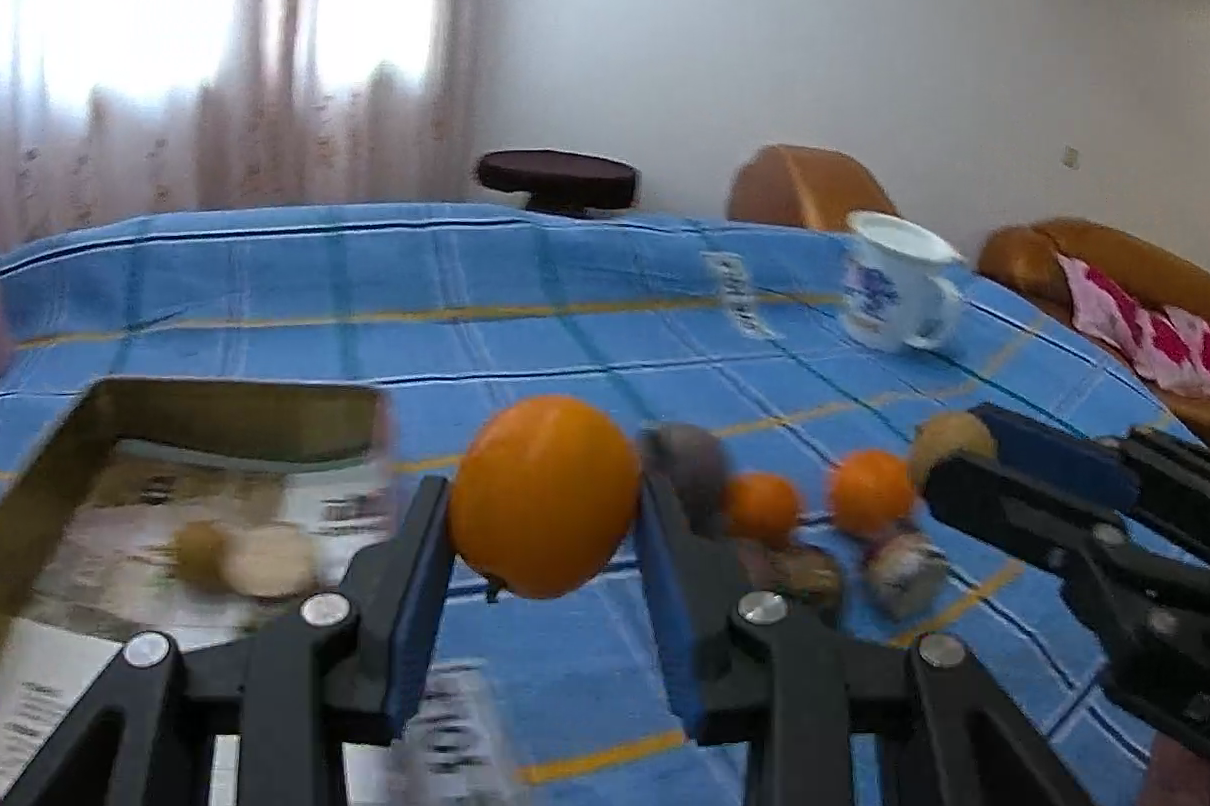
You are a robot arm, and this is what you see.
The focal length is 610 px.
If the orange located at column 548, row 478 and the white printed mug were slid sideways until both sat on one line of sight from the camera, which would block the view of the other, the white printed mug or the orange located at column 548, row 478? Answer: the orange
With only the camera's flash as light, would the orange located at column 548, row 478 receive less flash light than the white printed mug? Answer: no
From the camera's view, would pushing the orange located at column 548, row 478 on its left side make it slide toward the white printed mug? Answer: yes
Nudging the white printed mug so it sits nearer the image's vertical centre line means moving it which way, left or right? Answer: left
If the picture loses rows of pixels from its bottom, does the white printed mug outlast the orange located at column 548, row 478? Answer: yes
